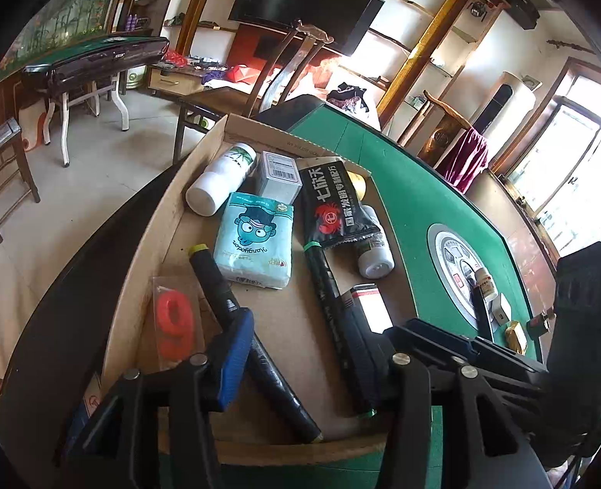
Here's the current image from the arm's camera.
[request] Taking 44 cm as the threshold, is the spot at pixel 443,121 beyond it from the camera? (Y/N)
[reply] Y.
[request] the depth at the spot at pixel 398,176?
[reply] Approx. 46.0 cm.
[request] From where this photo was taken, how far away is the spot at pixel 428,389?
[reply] Approx. 5.7 cm.
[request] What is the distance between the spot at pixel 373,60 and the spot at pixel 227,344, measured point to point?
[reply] Approx. 232.8 cm.
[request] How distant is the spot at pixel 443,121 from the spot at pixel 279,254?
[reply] Approx. 138.4 cm.
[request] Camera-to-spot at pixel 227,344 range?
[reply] Approx. 8.5 cm.
